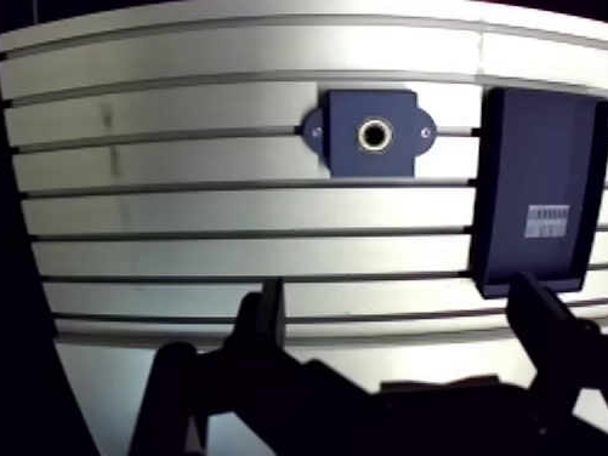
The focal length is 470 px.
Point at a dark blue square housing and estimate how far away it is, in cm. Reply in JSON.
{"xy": [345, 152], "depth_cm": 39.3}
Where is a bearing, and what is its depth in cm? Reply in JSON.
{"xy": [363, 132], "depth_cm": 38.7}
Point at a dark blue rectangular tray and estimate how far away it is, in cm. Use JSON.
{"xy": [538, 146], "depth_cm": 41.1}
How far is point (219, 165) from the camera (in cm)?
42.0
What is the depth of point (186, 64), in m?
0.38
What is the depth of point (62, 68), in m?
0.38
